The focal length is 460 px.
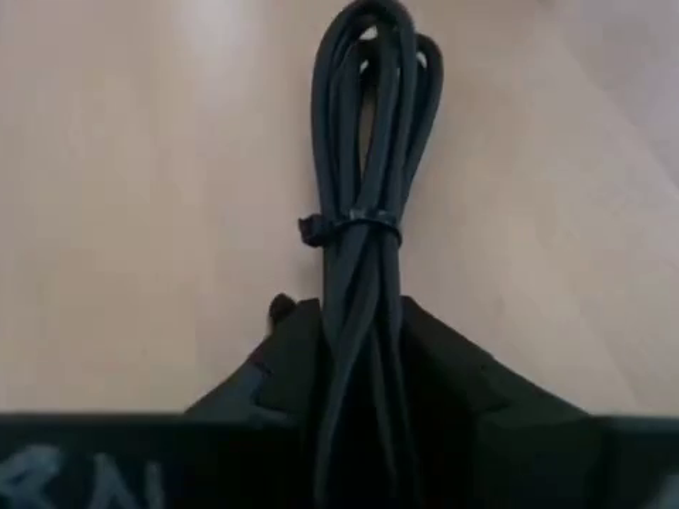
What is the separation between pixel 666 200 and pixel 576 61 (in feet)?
0.139

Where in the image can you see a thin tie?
(351, 228)

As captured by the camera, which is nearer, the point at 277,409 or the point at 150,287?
the point at 277,409

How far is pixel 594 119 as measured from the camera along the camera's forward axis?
11.8 centimetres

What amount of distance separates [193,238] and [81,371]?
1.31 inches

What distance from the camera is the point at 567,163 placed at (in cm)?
11.3

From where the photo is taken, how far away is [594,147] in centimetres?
11.5

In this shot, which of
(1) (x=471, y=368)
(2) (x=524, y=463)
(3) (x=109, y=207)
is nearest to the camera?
(2) (x=524, y=463)

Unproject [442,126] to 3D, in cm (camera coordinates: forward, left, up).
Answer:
(11.4, -2.5, 3.1)

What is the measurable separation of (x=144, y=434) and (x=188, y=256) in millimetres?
64

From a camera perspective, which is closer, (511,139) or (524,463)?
(524,463)

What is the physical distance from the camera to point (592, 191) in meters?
0.111

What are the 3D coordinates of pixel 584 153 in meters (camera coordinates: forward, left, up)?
(0.114, -0.059, 0.024)

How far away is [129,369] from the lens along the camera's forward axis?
83mm

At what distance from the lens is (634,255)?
0.346 feet

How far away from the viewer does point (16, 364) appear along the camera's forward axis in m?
0.081

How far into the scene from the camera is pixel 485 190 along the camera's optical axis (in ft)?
0.355

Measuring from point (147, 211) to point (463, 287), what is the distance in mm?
69
